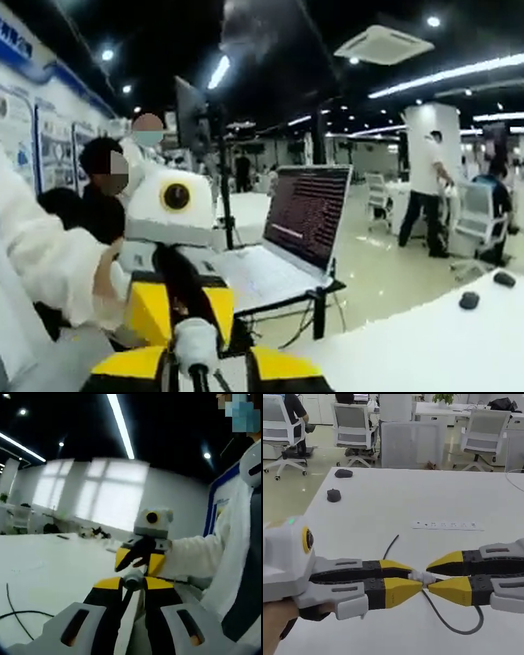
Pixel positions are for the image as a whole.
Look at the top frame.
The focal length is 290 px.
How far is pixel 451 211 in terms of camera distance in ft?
10.09

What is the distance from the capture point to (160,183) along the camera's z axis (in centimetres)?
23.4

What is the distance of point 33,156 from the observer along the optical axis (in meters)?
1.95

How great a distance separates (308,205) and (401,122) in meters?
5.88

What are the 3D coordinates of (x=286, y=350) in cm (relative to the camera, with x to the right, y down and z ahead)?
(6.6, 33.6, 57.9)

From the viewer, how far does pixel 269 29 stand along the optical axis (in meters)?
0.53

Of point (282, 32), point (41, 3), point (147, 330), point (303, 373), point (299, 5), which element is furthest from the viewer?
point (41, 3)

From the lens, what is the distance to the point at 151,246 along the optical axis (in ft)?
0.74

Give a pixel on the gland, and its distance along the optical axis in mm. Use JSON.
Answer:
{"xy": [194, 344], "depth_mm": 115}

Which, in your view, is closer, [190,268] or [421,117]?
[190,268]

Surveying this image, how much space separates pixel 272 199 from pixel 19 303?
28.44 inches

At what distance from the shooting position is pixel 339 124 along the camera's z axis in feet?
18.77

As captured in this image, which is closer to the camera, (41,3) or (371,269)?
(41,3)

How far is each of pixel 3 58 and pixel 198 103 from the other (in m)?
1.85

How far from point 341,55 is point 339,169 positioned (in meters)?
3.27

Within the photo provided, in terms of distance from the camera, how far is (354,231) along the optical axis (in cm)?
469.4

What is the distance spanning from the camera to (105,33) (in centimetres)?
275.1

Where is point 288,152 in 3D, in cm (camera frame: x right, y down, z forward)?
(45.0, -73.1, 485.6)
